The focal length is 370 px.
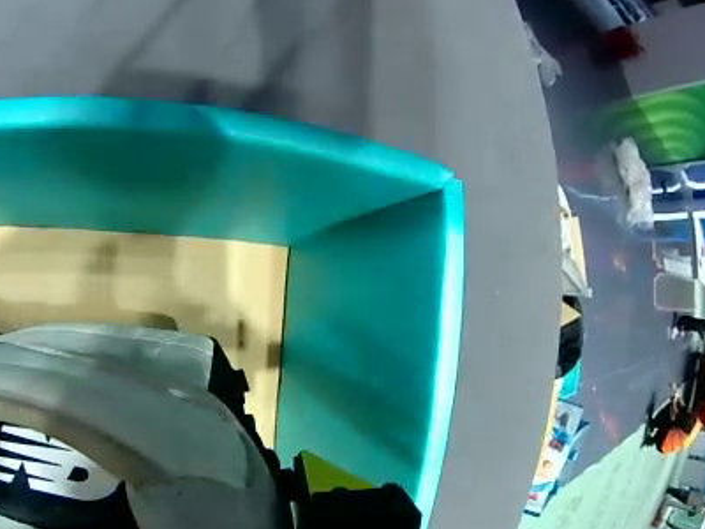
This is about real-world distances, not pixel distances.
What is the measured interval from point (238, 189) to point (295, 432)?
5.44 inches

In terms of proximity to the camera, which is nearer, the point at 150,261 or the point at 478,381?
the point at 150,261

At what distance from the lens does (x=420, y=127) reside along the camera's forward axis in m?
0.297

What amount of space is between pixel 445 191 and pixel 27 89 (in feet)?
0.829

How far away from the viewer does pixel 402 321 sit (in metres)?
0.124

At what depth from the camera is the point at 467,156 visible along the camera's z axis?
1.060ft

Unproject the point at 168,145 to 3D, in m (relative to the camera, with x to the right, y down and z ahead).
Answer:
(-0.045, -0.032, 0.083)

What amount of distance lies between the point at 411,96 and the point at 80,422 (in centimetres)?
31.7

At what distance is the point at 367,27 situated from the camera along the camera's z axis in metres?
0.284

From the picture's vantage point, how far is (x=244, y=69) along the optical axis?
8.92 inches

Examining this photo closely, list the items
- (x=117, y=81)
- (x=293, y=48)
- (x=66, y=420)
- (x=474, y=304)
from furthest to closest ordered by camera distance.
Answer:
(x=474, y=304) → (x=293, y=48) → (x=117, y=81) → (x=66, y=420)

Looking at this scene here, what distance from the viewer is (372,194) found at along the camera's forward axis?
4.92 inches

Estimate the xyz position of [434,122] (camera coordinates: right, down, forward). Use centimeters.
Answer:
(7.5, -12.5, 30.6)

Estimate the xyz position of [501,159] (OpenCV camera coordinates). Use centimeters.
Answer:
(15.4, -10.9, 35.0)

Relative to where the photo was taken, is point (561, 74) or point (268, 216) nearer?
point (268, 216)

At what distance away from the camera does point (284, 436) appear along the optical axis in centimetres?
20.3

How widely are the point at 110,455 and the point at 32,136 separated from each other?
0.080 metres

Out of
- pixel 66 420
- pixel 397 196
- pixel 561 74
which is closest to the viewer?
pixel 66 420

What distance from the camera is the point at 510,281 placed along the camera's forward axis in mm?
341

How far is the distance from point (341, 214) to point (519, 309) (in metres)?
0.268

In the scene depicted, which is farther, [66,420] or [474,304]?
[474,304]

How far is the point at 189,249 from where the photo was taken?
20.1cm

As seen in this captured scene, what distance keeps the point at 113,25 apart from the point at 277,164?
0.217 metres
